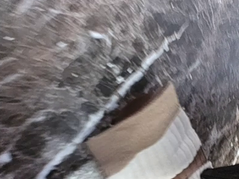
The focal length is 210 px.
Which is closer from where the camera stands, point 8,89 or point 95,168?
point 8,89

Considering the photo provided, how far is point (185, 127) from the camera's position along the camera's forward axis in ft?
0.517

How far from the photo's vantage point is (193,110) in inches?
6.98

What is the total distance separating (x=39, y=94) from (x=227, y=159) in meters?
0.207

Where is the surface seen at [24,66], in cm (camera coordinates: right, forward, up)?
(-5.4, 11.2, 1.4)

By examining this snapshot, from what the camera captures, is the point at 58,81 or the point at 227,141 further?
the point at 227,141

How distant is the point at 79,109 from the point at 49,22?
0.057m

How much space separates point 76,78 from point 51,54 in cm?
2.1

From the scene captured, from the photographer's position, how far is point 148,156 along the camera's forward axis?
140 millimetres

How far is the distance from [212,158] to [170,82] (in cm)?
9.9

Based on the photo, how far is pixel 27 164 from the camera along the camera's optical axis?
0.362 feet

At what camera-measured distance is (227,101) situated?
205mm

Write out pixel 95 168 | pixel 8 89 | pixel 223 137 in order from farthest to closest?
1. pixel 223 137
2. pixel 95 168
3. pixel 8 89

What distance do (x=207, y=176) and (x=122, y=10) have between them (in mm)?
149

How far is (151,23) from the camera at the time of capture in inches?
6.11

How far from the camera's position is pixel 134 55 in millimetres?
148

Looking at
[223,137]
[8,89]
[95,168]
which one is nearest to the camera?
[8,89]

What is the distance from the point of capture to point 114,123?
0.139 m

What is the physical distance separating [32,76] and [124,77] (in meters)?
0.061

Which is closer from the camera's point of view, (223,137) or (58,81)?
(58,81)

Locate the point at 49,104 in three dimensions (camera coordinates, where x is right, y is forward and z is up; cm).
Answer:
(-4.1, 11.8, -0.8)

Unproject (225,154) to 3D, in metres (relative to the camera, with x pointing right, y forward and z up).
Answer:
(0.118, 0.206, -0.071)

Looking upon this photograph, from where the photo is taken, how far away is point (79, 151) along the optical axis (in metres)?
0.127
